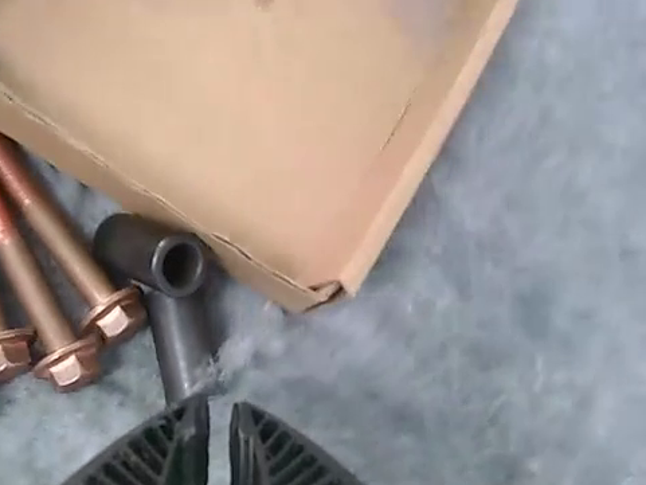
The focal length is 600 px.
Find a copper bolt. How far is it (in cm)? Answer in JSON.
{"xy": [118, 315], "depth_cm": 17.0}
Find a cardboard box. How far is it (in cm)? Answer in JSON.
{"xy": [273, 124], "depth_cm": 20.4}
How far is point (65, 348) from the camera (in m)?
0.163
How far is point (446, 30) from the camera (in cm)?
22.6
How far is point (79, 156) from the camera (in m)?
0.157
